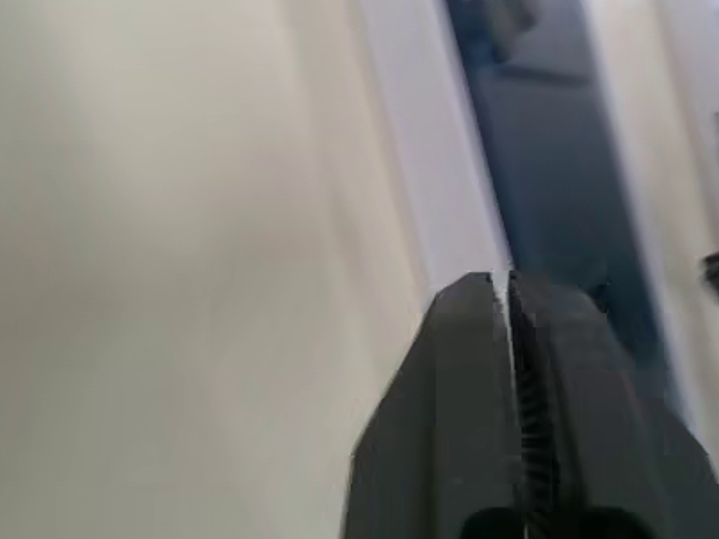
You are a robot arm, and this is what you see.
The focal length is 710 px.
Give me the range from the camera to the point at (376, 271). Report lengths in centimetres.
around 16.5 centimetres
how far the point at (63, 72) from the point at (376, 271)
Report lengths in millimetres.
around 78 millimetres
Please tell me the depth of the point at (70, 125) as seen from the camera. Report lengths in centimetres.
around 11.5 centimetres
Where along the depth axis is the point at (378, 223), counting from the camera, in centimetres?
around 16.9 centimetres
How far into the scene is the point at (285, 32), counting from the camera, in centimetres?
around 15.7 centimetres
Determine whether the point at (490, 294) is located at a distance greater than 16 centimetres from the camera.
nope
